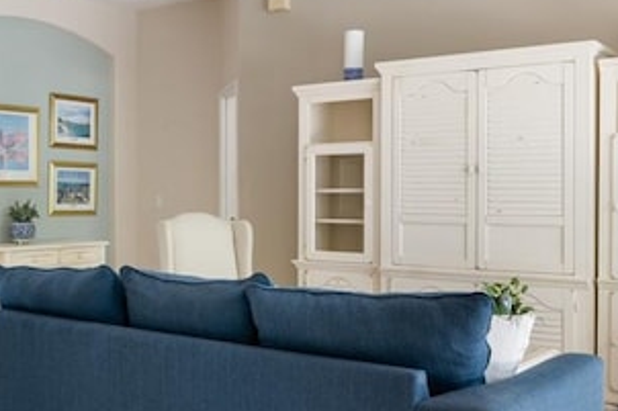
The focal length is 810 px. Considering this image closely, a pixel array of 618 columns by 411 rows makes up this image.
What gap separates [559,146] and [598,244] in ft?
1.82

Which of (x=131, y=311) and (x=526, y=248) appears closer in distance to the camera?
(x=131, y=311)

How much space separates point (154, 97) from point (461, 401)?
19.6 feet

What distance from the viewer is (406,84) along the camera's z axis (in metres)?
4.91

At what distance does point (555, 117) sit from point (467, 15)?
119 centimetres

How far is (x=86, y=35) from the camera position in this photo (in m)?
7.15

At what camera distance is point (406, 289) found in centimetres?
488

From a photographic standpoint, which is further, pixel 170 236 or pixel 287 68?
pixel 287 68

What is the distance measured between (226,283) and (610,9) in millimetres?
3368

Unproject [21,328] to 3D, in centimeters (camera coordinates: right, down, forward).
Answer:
(-105, 45, 287)

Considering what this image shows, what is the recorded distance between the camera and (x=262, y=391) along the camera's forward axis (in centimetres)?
231

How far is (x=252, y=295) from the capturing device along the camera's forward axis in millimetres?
2418

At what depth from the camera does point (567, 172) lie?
14.7 ft

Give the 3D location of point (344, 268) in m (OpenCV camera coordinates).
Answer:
(0.22, 0.41, 5.23)

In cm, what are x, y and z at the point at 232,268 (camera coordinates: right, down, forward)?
(-49, 40, 512)

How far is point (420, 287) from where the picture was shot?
4.89 m

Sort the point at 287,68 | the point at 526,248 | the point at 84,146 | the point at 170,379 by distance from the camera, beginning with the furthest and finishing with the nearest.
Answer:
the point at 84,146
the point at 287,68
the point at 526,248
the point at 170,379

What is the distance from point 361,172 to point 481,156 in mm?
856

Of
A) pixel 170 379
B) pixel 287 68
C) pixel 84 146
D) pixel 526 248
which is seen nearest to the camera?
pixel 170 379

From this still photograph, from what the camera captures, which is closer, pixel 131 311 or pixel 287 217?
pixel 131 311

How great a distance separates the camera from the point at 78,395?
2.69 m

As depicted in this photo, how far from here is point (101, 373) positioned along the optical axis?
8.64 ft

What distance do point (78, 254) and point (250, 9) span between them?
249cm
